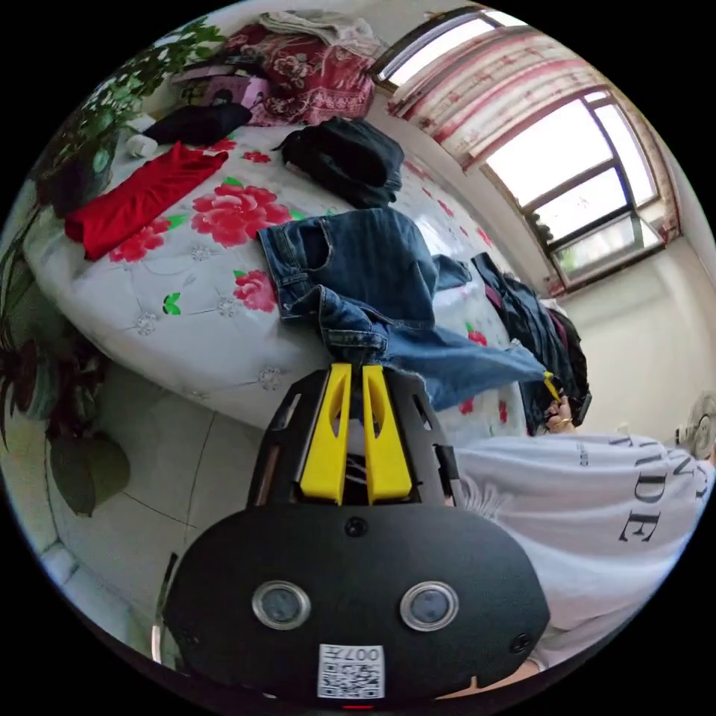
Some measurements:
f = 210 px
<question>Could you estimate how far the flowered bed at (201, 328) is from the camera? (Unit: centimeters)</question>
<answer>21.3 cm.</answer>
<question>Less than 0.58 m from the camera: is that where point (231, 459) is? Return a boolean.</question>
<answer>False</answer>
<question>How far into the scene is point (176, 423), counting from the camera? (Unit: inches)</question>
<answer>26.6 in.</answer>
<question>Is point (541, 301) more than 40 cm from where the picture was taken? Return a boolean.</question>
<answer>True</answer>
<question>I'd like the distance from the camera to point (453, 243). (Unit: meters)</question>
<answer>0.771 m.</answer>
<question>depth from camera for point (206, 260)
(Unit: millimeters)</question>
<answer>234 mm.</answer>
